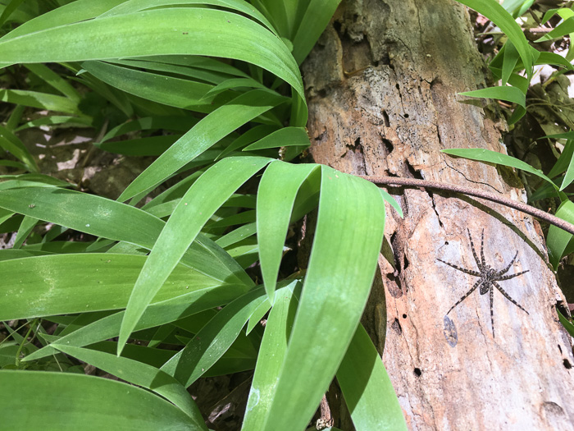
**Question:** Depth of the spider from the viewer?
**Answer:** approx. 14.0 inches

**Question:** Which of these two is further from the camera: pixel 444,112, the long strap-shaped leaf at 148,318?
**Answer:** pixel 444,112

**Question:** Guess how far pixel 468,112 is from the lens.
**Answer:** approx. 17.6 inches

